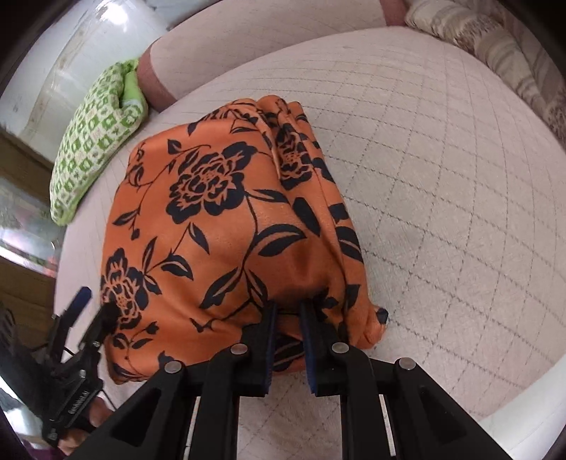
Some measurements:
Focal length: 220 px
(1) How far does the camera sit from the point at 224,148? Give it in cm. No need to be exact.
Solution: around 15 centimeters
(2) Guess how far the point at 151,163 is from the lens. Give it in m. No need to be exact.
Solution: around 0.18 meters
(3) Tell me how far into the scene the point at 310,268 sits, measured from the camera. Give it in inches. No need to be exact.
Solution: around 4 inches
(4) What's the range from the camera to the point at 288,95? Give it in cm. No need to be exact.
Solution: around 24 centimeters
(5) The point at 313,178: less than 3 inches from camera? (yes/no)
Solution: no
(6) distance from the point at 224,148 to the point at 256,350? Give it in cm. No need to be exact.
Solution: around 14 centimeters
